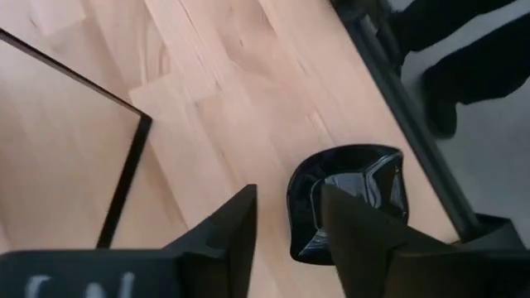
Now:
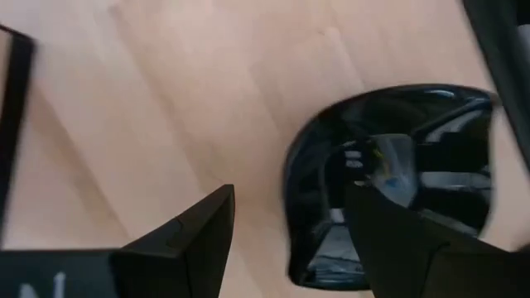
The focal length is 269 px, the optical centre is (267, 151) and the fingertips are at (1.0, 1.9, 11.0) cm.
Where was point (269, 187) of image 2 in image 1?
[280, 206]
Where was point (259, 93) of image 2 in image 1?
[274, 149]
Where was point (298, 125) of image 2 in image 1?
[295, 166]
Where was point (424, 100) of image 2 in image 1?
[368, 152]
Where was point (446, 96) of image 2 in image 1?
[380, 151]
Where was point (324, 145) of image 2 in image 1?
[310, 176]
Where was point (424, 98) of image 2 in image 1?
[368, 151]
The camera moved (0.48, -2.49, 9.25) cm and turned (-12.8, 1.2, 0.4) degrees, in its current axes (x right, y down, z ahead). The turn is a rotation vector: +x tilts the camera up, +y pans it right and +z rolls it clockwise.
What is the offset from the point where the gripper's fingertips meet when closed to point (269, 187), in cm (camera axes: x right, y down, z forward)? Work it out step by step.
Match in image 1: (280, 206)
Lens distortion: small
Corrected for the turn = (280, 206) rotated by (12.8, -1.2, -0.4) degrees = (274, 145)
Disparity in y = 145 − 187 = -42 px
Pixels from centre = 145 − 151 = -6 px
Depth = (focal length × move down − pixels from centre × move ahead) ÷ disparity = (269 × (-2.49) − (-6) × 9.25) ÷ (-42) = (-669.81 − (-55.5)) ÷ (-42) = -614.31 ÷ (-42) = 14.6 cm
Right of the camera = (x − centre x) × depth ÷ focal length = (269 − 267) × 14.6 ÷ 269 = 0.1 cm
Down from the camera = (y − centre y) × depth ÷ focal length = (187 − 151) × 14.6 ÷ 269 = 2.0 cm
From the fingertips = (right, down, depth) − fingertips = (0.1, 2.0, 14.6) − (1.0, 1.9, 11.0) = (-0.9, 0.1, 3.6) cm
Between the fingers? no
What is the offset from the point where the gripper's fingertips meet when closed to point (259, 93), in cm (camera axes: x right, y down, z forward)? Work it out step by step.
Match in image 1: (274, 149)
Lens distortion: small
Corrected for the turn = (274, 149) rotated by (12.8, -1.2, -0.4) degrees = (268, 88)
Disparity in x = 268 − 259 = 9 px, too small to triangulate
Depth ≈ 13.1 cm
Right of the camera = (x − centre x) × depth ÷ focal length = (259 − 267) × 13.1 ÷ 269 = -0.4 cm
Down from the camera = (y − centre y) × depth ÷ focal length = (93 − 151) × 13.1 ÷ 269 = -2.8 cm
From the fingertips = (right, down, depth) − fingertips = (-0.4, -2.8, 13.1) − (1.0, 1.9, 11.0) = (-1.4, -4.7, 2.1) cm
Between the fingers? no
